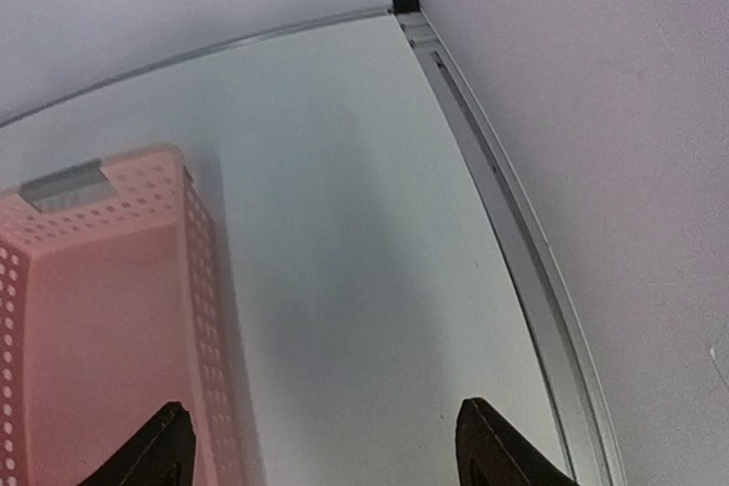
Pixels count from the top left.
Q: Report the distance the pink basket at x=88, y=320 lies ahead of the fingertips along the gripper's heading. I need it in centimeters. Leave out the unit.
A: 17.0
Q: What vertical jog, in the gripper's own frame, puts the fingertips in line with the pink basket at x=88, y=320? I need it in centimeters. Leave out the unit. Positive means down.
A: 12.4
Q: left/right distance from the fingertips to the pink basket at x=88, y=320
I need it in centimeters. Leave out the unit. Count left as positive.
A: 19.1
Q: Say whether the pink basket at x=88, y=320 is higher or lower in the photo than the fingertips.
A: higher
